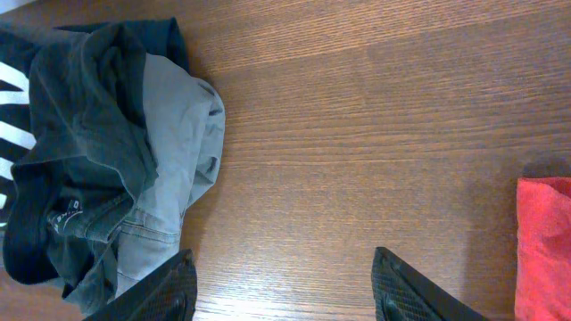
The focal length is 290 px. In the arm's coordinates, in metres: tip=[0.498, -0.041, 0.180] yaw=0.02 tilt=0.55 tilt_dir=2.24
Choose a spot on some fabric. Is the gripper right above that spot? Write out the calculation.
Fabric: pixel (544, 193)
Going straight down, the gripper lands at: (354, 192)
Offset right in the picture ≈ 0.136 m
Offset up in the picture ≈ 0.009 m
Picture right, in the arm's axes = (cos(yaw), sin(yaw)) = (cos(0.02), sin(0.02)) = (1.000, 0.020)
Picture up, in the arm's axes = (-sin(yaw), cos(yaw)) = (-0.020, 1.000)
Move = offset right × picture right + offset up × picture up = 0.136 × (1.000, 0.020) + 0.009 × (-0.020, 1.000) = (0.136, 0.012) m
Target = tip + move = (0.498, -0.041) + (0.136, 0.012) = (0.634, -0.029) m
Length of the move = √(0.136² + 0.012²) = 0.137 m
Lined up (within 0.02 m)? 0.137 ≥ 0.02, so no
